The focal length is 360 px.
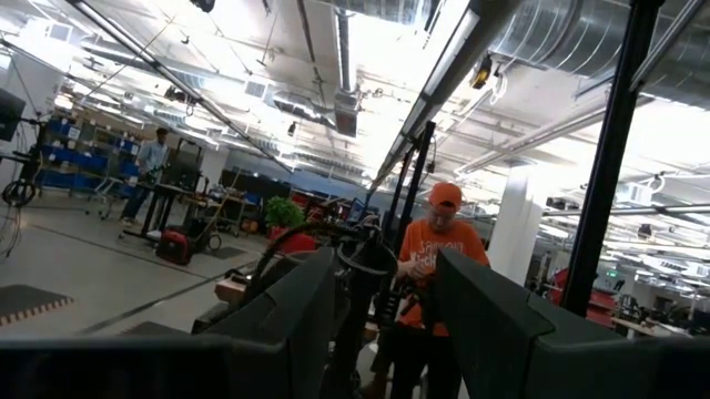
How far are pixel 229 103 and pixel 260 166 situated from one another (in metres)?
1.139

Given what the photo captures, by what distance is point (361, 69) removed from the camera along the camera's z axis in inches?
164.25

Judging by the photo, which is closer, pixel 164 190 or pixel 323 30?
pixel 323 30

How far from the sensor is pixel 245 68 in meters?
5.173

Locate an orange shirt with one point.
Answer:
(427, 241)

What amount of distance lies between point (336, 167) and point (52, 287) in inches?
157.16

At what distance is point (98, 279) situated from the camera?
355.7cm

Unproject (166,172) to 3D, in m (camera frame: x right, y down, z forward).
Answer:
(-2.947, -0.466, 5.532)

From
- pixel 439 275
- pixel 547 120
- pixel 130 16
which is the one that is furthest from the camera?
pixel 130 16

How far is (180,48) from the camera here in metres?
5.063

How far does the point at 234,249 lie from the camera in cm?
637.3

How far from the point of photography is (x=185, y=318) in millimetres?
3329

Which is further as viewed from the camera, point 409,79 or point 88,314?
point 409,79

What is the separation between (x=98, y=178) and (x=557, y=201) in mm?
7146

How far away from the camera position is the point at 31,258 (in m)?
3.550

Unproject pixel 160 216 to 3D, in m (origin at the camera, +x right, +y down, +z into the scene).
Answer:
(-3.058, 0.221, 5.544)

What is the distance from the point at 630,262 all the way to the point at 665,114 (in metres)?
3.055

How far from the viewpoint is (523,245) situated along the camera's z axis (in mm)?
5138
